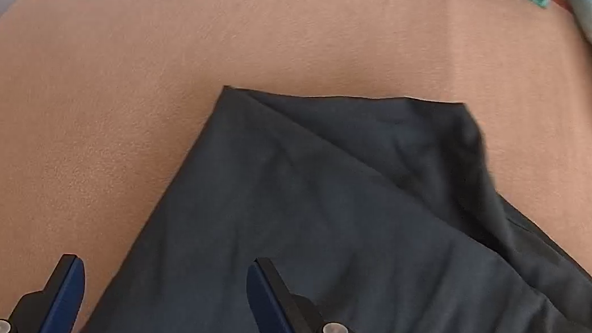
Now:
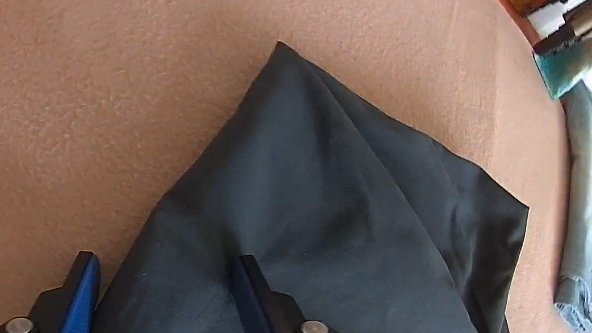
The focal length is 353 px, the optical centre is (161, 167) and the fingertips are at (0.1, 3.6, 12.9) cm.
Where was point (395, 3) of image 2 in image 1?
[326, 19]
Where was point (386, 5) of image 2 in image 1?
[317, 25]
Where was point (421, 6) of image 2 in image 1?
[353, 9]
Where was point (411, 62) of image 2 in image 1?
[344, 54]
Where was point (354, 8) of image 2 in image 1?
[289, 40]
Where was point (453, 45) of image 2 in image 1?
[391, 22]
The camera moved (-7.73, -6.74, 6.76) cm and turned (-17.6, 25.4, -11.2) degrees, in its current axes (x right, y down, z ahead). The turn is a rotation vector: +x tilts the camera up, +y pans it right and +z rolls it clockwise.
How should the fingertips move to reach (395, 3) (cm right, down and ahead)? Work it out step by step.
Match in image 1: (326, 19)
Lens distortion: too large to triangulate
Depth ≈ 14.0 cm
Right of the camera ≈ 12.3 cm
Down from the camera ≈ -8.7 cm
From the fingertips = (right, down, depth) − fingertips = (12.3, -8.7, 14.0) − (0.1, 3.6, 12.9) = (12.2, -12.3, 1.1) cm
Between the fingers? no
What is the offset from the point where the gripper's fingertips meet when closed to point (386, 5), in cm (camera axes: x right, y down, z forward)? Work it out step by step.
Match in image 1: (317, 25)
Lens distortion: too large to triangulate
Depth ≈ 13.9 cm
Right of the camera ≈ 11.5 cm
Down from the camera ≈ -8.3 cm
From the fingertips = (right, down, depth) − fingertips = (11.5, -8.3, 13.9) − (0.1, 3.6, 12.9) = (11.4, -11.9, 1.0) cm
Between the fingers? no
